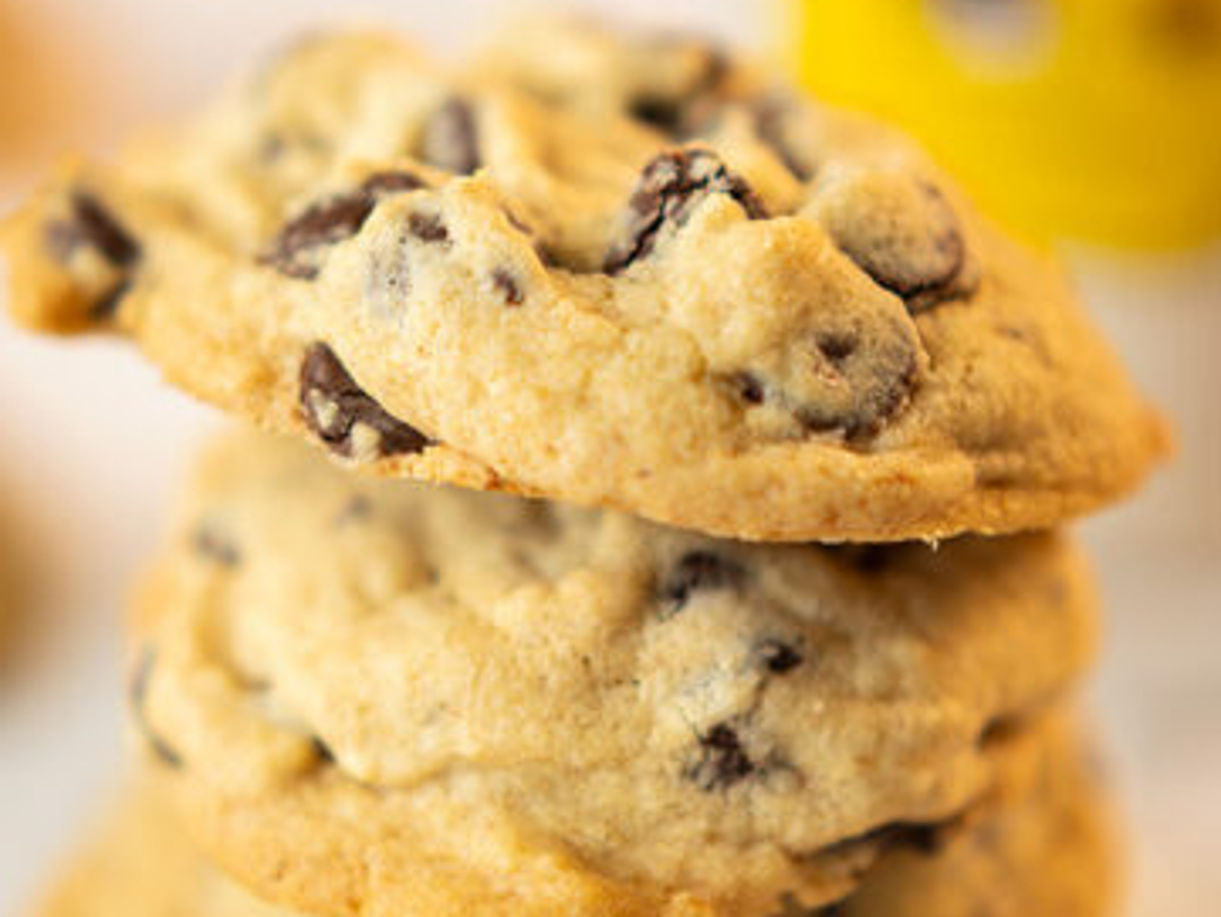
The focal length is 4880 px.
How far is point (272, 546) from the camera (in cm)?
27.8
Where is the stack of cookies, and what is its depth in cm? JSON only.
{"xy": [586, 739], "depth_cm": 26.3}
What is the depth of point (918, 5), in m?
0.365
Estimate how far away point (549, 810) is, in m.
0.261
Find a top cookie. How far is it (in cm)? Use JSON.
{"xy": [593, 285], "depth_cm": 25.9}
